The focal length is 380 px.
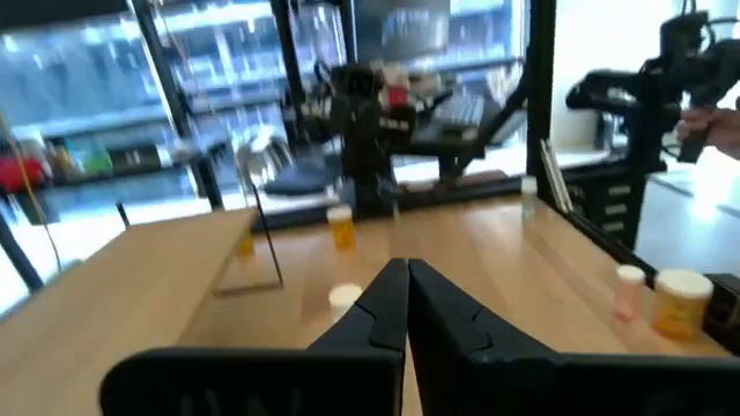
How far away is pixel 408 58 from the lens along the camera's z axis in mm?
1136

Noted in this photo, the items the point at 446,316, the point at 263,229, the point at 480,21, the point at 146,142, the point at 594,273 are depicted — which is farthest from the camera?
the point at 480,21

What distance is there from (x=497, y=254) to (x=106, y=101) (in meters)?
3.149

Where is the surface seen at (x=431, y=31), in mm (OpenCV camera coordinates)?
(181, -557, 1153)

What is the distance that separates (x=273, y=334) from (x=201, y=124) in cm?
274.3

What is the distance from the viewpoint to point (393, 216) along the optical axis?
0.757 meters

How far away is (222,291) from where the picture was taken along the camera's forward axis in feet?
1.935

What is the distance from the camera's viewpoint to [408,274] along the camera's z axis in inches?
3.65

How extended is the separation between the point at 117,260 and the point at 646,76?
3.216 feet

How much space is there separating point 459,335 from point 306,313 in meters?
0.482

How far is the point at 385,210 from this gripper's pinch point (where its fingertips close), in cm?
67.0

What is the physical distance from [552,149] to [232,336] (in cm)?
66.5

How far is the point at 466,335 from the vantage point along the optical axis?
0.063 metres

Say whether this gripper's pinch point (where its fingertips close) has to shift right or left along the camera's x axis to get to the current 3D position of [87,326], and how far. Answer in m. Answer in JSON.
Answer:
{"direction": "left", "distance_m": 0.254}

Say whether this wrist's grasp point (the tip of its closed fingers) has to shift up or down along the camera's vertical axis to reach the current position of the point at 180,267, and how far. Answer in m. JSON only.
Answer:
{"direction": "down", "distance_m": 0.039}

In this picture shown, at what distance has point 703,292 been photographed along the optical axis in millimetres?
384

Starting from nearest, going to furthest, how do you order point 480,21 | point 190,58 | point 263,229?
point 263,229 < point 480,21 < point 190,58

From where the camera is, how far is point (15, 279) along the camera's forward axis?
145.8 centimetres

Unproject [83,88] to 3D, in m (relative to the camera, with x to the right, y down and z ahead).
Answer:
(-2.089, -0.888, 2.666)

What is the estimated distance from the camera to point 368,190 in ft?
2.559

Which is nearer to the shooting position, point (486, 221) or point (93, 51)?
point (486, 221)

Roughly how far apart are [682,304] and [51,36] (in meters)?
3.572

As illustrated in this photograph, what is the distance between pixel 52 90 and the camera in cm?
263.7

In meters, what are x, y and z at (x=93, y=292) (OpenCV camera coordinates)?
(-0.272, 0.079, 0.359)

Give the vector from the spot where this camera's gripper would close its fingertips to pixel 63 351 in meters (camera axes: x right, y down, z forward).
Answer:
(-0.254, 0.091, 0.181)

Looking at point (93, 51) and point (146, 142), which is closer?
point (146, 142)

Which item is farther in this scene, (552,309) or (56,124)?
(56,124)
